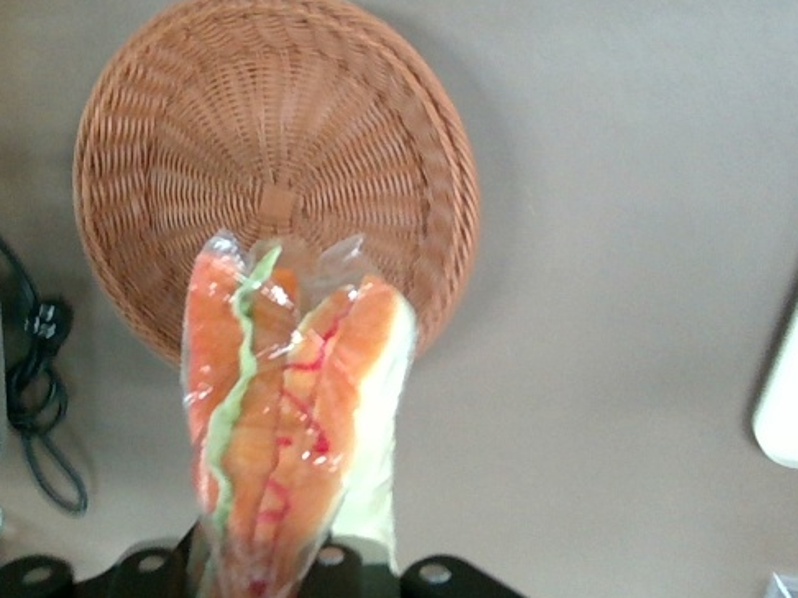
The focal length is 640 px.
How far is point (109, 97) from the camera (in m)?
0.437
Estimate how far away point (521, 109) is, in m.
0.446
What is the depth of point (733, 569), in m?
0.542
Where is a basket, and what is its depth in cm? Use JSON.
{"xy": [266, 110], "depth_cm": 46.0}
